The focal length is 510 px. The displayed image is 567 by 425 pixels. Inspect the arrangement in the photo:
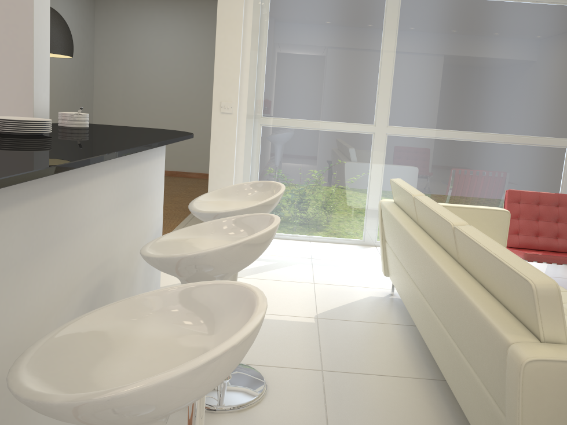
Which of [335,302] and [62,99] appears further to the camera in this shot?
[62,99]

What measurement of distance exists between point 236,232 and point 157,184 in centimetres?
68

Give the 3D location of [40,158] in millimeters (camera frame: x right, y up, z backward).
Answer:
(-566, 126, -1188)

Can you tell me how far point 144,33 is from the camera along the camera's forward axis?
354 inches

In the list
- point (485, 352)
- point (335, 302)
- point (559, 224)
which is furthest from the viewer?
point (559, 224)

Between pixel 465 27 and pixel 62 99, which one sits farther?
pixel 62 99

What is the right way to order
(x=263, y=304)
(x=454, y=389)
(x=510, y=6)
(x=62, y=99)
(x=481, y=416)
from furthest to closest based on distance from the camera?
(x=62, y=99) > (x=510, y=6) > (x=454, y=389) > (x=481, y=416) > (x=263, y=304)

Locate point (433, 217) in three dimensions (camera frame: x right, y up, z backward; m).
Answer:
(0.76, -0.02, -2.62)

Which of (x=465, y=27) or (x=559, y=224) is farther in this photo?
(x=465, y=27)

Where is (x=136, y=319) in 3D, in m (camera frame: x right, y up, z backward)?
(-0.32, -0.23, -1.11)

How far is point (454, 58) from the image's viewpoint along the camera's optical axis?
508 centimetres

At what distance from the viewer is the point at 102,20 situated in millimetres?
8967

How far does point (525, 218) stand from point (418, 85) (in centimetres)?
167

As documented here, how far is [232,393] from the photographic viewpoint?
2434mm

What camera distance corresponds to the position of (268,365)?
2810 millimetres

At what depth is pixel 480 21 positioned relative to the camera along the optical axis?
5000 mm

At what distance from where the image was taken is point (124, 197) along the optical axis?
189 centimetres

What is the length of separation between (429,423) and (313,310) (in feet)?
4.35

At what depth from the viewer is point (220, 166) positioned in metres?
5.20

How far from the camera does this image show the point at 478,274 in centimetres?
205

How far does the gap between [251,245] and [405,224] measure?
1.77 meters

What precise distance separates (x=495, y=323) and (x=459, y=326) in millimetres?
415

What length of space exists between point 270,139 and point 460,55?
2.09m
